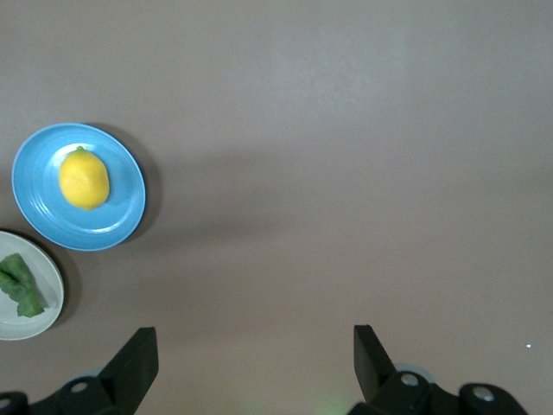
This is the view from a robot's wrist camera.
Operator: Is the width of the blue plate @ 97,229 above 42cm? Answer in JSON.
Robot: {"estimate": false}
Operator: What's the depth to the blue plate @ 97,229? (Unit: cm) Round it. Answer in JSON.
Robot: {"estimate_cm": 53}
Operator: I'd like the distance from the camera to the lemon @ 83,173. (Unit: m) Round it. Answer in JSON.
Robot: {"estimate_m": 0.46}
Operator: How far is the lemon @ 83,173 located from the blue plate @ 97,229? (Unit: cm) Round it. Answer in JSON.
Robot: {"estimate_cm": 11}
